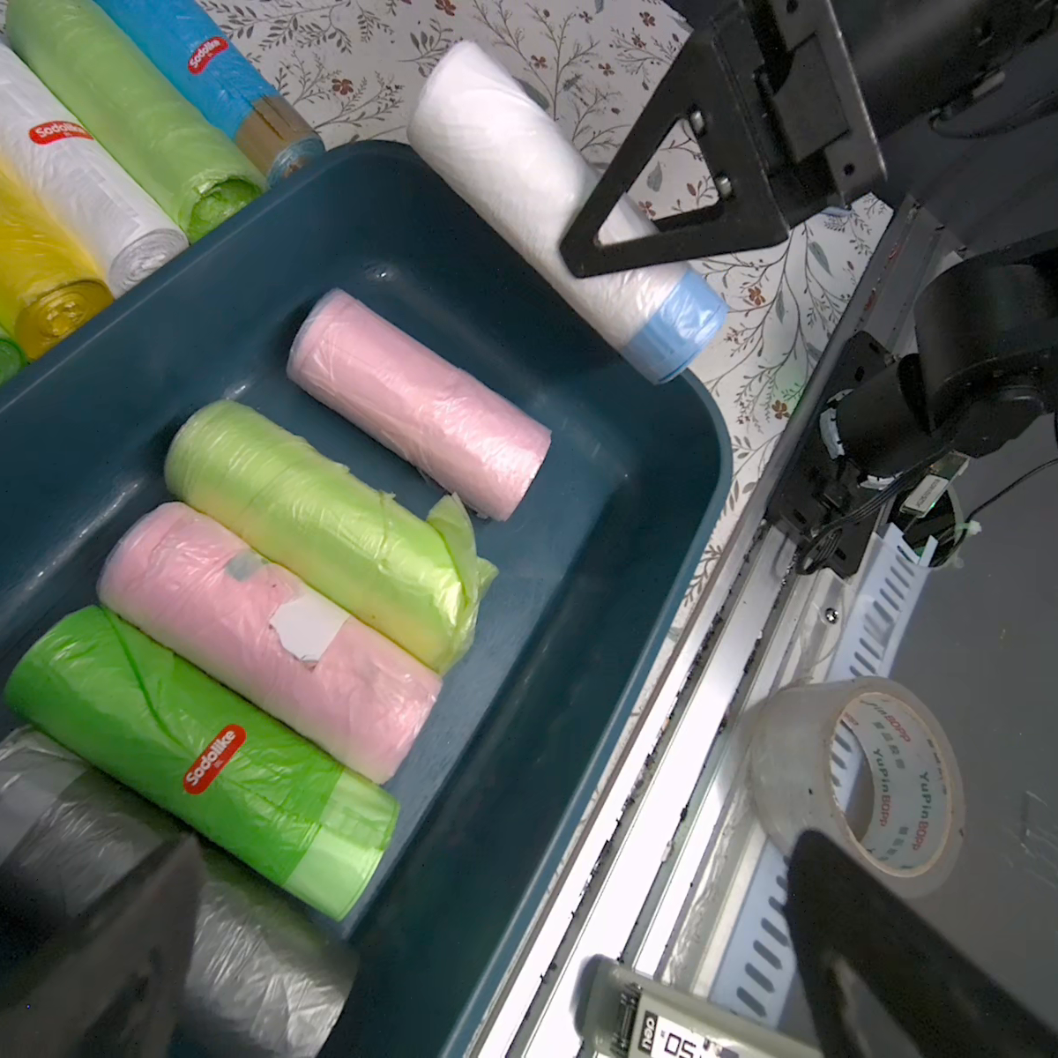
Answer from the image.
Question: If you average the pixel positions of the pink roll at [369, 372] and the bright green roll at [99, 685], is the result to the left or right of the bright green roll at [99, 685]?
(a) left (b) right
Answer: (b) right

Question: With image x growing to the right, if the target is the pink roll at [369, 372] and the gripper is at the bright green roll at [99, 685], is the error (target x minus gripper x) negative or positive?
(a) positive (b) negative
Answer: (a) positive

